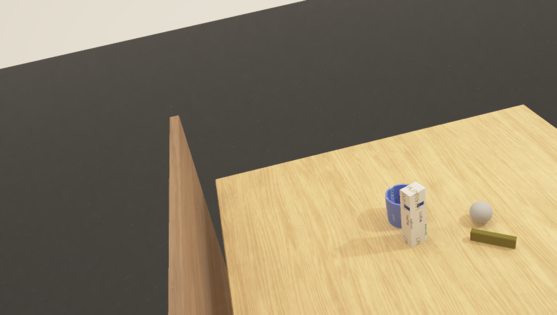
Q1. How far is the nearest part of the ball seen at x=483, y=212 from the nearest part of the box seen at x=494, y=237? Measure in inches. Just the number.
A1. 1.1

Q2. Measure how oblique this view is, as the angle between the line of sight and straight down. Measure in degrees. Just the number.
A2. 58

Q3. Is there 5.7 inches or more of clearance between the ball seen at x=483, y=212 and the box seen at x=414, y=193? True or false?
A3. False.

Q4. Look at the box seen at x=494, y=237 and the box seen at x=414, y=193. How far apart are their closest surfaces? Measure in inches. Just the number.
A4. 2.9

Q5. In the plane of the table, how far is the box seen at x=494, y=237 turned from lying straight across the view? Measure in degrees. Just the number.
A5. 28

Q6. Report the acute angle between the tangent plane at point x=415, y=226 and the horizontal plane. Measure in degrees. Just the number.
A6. 90

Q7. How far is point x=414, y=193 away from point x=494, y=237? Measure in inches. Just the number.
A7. 6.4

